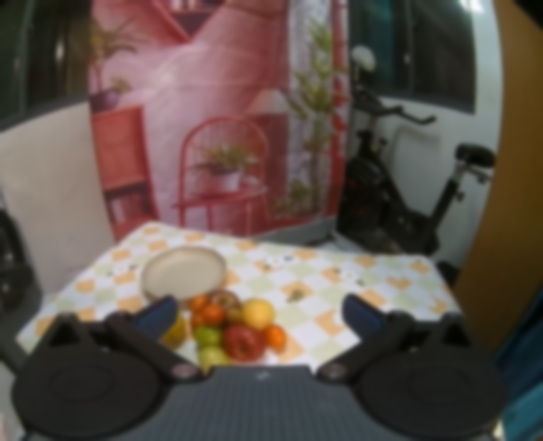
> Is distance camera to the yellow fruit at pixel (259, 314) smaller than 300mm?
no
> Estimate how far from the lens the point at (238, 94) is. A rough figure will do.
946mm
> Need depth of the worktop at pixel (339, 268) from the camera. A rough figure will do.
593mm
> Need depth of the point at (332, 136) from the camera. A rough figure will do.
1263mm
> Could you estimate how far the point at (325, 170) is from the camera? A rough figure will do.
1342mm
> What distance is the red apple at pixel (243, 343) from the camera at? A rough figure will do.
350mm
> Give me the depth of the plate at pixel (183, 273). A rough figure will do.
567mm
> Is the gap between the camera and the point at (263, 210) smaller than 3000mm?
yes
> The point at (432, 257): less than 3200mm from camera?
yes
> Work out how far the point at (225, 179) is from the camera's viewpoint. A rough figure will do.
1103mm
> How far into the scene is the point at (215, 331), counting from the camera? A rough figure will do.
377mm
